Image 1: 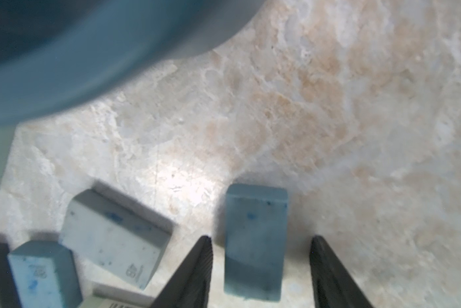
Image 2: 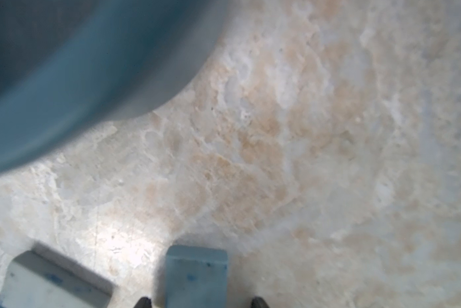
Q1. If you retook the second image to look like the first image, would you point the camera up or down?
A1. Down

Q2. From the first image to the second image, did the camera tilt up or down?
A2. Up

